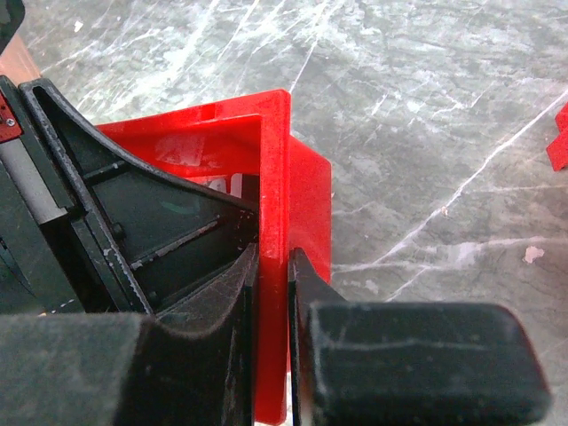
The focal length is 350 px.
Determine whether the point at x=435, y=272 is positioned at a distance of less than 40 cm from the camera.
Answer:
Yes.
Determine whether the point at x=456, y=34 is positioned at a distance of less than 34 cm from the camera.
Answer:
Yes.
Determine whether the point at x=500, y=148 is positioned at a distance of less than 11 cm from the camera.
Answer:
No.
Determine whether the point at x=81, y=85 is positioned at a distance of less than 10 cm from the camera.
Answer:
No.
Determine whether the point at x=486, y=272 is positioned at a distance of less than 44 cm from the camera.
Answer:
Yes.
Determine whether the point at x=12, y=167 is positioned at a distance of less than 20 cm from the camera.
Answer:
Yes.
